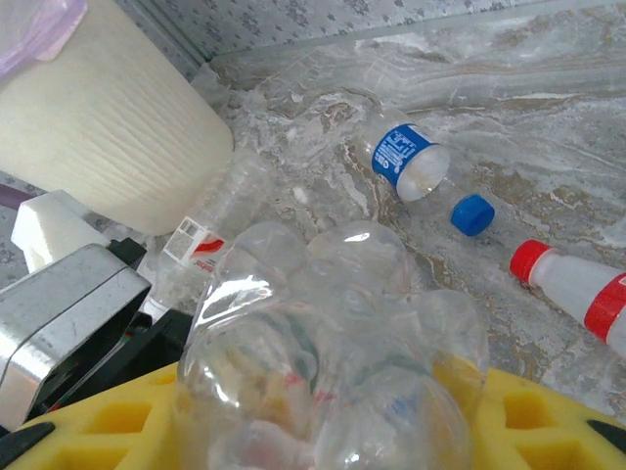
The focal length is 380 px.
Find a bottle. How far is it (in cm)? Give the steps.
Pixel: (585, 288)
Endpoints: (565, 311), (599, 265)
Apparent size = √((599 − 565)² + (311 − 265)²) = 57 px
Actual size ≈ 3.5 cm
Distance = focal length × actual size / apparent size = 380 × 3.5 / 57 = 23.3 cm
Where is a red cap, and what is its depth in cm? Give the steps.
Pixel: (526, 255)
Endpoints: (515, 275), (538, 242)
Apparent size = √((538 − 515)² + (275 − 242)²) = 40 px
Actual size ≈ 2.8 cm
Distance = focal length × actual size / apparent size = 380 × 2.8 / 40 = 26.6 cm
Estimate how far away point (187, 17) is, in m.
0.739
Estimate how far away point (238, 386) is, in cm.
6.9
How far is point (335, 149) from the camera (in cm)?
46.2
